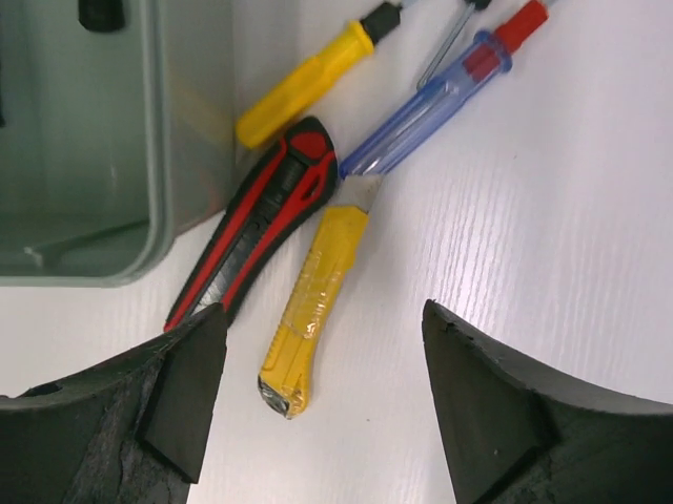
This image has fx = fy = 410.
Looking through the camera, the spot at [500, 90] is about 20.7 centimetres away.
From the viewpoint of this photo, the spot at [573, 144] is 20.8 centimetres away.
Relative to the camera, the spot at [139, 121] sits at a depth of 22.3 centimetres.
